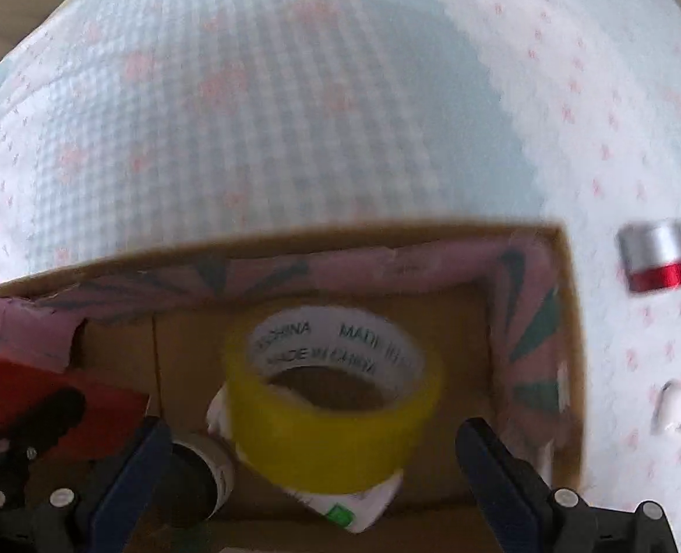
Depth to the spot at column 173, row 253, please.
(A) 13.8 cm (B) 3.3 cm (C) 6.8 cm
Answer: (A) 13.8 cm
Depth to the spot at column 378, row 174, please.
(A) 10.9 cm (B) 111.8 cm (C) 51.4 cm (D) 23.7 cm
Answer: (D) 23.7 cm
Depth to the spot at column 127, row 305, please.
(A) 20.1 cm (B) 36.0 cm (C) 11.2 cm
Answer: (A) 20.1 cm
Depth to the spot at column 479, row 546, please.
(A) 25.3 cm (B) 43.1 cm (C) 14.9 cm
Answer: (C) 14.9 cm
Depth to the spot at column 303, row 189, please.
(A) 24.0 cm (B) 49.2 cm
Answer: (A) 24.0 cm
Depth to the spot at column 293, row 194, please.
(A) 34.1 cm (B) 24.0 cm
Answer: (B) 24.0 cm
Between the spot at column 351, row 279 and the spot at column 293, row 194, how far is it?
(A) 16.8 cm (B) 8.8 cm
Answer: (B) 8.8 cm
